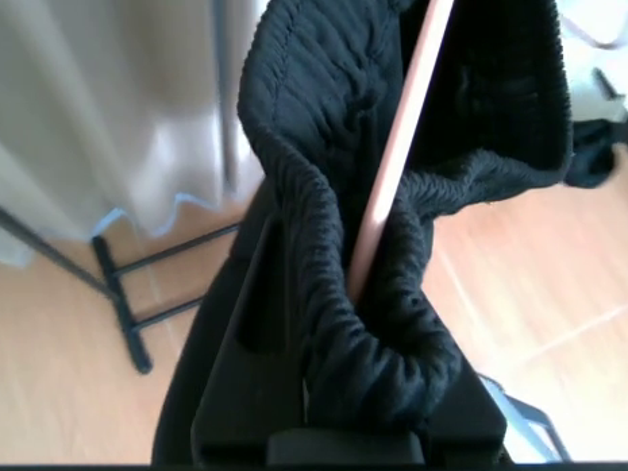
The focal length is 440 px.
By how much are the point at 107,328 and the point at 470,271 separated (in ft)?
3.57

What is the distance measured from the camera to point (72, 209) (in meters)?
1.06

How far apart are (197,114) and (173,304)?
22.71 inches

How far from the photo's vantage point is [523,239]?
145.9cm

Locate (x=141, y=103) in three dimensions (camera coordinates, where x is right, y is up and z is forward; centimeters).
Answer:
(-34.1, 26.2, 84.9)

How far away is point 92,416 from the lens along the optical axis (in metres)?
1.10

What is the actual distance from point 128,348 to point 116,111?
2.180 feet

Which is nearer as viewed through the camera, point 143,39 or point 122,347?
point 143,39

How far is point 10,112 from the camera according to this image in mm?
687

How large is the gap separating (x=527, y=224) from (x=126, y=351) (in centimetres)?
130.0

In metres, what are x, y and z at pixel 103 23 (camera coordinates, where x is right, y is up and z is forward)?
(-0.309, 0.312, 0.625)

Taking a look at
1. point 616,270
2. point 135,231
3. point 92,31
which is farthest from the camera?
point 616,270

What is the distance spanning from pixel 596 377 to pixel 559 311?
215 millimetres

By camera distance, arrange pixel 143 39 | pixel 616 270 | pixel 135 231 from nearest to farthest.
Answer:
pixel 143 39 < pixel 135 231 < pixel 616 270

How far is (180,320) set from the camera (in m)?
1.21

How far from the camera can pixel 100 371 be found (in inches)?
44.86

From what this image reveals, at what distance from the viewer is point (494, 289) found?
54.87 inches

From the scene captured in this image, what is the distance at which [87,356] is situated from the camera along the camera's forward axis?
1147 mm

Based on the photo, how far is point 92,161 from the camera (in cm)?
94.4

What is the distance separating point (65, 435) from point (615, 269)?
1.72 meters

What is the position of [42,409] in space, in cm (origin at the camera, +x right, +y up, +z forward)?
(-70.3, -45.2, 108.9)

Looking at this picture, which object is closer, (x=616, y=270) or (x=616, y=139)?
(x=616, y=139)

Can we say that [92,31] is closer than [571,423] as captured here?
Yes
